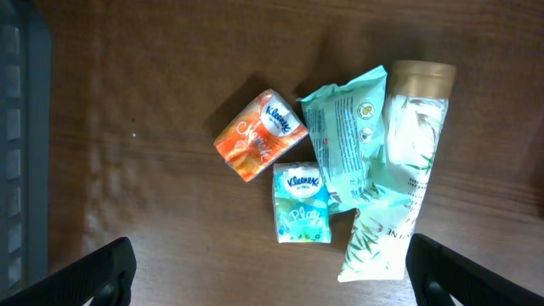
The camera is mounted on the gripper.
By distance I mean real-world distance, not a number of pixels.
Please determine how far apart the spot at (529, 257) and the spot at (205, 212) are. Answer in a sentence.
That's roughly 338 millimetres.
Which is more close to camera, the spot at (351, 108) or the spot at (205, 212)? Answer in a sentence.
That would be the spot at (351, 108).
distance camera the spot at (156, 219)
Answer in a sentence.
It's roughly 303 millimetres from the lens.
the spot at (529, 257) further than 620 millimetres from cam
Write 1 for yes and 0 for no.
0
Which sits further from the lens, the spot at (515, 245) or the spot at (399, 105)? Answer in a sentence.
I'd go with the spot at (515, 245).
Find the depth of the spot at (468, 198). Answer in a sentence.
That's 273 millimetres.
